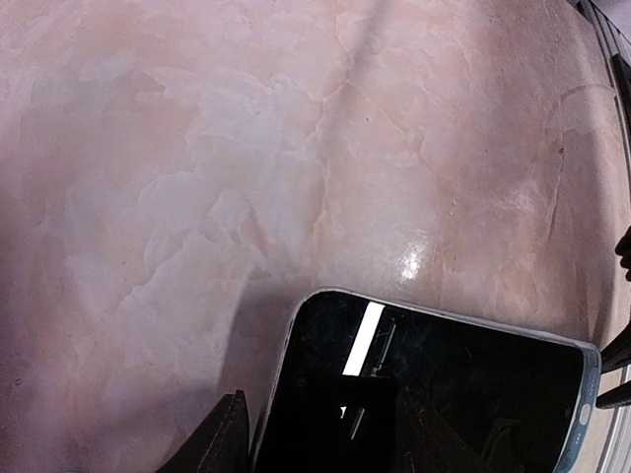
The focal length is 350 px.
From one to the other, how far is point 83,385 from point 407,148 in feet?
0.504

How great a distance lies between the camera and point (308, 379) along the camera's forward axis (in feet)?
0.349

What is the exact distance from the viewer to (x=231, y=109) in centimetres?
12.4

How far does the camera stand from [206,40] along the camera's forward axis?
12.8 cm

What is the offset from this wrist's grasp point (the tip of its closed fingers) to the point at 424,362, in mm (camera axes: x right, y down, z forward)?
(37, -6, 20)

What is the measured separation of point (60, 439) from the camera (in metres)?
0.084

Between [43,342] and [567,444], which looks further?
[567,444]

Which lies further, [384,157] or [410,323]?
[384,157]

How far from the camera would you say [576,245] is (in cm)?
15.9

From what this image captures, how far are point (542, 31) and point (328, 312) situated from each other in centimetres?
27.7

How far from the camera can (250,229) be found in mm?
117

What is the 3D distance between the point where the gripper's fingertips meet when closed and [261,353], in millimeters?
28

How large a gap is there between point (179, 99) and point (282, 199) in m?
0.057

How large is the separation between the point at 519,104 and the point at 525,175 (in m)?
0.047

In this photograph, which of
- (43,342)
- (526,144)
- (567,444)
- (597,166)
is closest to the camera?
(43,342)

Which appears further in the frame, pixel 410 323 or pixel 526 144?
pixel 526 144

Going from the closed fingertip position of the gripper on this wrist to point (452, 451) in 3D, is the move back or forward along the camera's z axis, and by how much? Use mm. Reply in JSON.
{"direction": "back", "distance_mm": 34}

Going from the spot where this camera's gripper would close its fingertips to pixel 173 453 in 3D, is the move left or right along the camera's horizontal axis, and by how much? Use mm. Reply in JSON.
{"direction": "left", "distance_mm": 49}

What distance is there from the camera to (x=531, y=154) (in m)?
0.162

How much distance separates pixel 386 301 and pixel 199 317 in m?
0.066

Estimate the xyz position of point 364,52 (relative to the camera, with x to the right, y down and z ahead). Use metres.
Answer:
(0.022, -0.086, 0.146)

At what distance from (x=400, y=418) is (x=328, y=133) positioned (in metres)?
0.104

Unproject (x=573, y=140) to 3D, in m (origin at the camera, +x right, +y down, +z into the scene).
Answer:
(0.168, -0.064, 0.179)

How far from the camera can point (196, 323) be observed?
0.349 ft

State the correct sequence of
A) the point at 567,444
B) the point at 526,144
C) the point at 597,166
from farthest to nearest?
the point at 597,166 > the point at 526,144 > the point at 567,444

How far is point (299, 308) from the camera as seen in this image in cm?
11.0

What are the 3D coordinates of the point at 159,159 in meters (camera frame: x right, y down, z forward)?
(-0.056, -0.028, 0.114)
